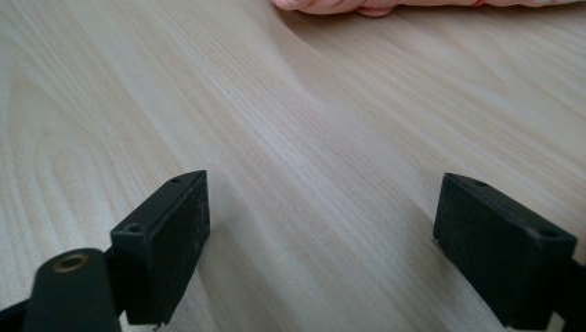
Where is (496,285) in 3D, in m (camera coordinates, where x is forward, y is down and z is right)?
(0.069, 0.028, 0.047)

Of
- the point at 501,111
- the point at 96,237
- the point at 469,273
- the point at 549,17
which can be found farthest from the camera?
the point at 549,17

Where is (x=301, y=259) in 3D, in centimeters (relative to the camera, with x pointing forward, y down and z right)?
(9.9, 3.1, 0.3)

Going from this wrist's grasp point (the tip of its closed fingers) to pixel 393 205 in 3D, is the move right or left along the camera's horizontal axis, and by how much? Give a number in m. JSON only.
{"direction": "right", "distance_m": 0.028}

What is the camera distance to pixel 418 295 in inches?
3.69

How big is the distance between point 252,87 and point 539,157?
12.2 cm

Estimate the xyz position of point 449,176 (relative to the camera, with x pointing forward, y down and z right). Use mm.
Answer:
(83, 3, 43)

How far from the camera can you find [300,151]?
119 mm

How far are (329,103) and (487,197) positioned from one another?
7.5 cm

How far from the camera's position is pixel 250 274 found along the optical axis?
97 millimetres

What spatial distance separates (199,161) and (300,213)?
0.045 metres

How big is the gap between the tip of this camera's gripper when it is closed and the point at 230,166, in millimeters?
34

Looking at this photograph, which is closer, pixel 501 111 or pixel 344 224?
pixel 344 224

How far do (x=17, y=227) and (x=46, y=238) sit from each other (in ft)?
0.040

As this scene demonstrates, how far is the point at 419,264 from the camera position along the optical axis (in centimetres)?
9.8

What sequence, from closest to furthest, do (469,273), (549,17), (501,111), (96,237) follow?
1. (469,273)
2. (96,237)
3. (501,111)
4. (549,17)

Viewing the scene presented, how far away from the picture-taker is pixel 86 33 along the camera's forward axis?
156 millimetres

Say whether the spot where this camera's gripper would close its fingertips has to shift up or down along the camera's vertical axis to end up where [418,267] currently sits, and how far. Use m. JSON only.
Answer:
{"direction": "down", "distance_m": 0.027}

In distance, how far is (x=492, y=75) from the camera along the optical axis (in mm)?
140

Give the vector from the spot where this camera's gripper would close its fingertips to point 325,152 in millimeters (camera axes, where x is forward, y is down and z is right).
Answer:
(7, -12, 4)

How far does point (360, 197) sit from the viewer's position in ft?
0.361

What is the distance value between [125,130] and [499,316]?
139 millimetres

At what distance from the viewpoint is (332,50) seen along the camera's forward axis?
0.148 meters

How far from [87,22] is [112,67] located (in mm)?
42

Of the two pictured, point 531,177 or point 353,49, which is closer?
point 531,177

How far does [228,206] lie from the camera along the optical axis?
0.108 metres

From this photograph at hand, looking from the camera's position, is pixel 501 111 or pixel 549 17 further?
pixel 549 17
